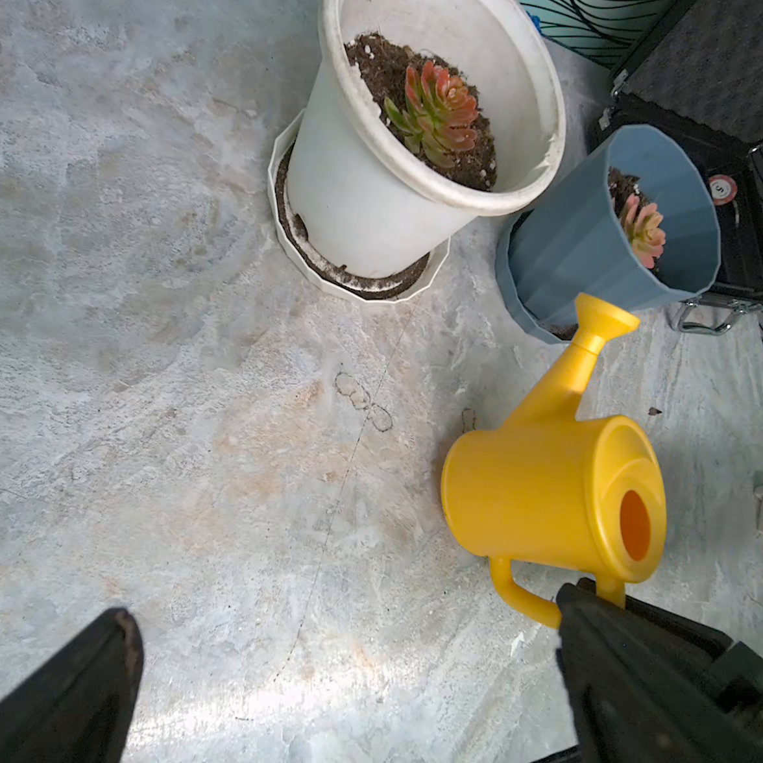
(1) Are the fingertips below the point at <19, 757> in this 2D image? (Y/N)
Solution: N.
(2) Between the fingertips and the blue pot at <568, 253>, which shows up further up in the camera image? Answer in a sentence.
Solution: The blue pot at <568, 253> is further up in the camera image.
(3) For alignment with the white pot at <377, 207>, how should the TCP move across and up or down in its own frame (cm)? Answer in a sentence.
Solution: The in-plane displacement from the gripper axis to the white pot at <377, 207> amounts to 1.7 centimetres to the right and 5.5 centimetres up.
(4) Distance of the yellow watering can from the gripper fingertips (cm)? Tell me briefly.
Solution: roughly 20.6 centimetres
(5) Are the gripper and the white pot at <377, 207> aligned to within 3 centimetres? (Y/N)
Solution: N
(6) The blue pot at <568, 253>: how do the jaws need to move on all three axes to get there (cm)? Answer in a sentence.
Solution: The blue pot at <568, 253> is 17.9 centimetres to the right, 1.2 centimetres up and 30.2 centimetres forward.
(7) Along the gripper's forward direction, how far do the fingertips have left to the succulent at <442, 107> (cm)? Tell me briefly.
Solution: Something like 25.9 centimetres.
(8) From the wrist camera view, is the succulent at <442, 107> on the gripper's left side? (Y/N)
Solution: N
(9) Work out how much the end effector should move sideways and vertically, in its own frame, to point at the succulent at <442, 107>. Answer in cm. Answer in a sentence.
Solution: In the tool frame, pointing the fingers straight at the succulent at <442, 107> calls for a shift of 5.9 centimetres to the right and 10.7 centimetres up.
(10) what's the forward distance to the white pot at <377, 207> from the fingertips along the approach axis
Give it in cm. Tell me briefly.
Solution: 22.1 centimetres.
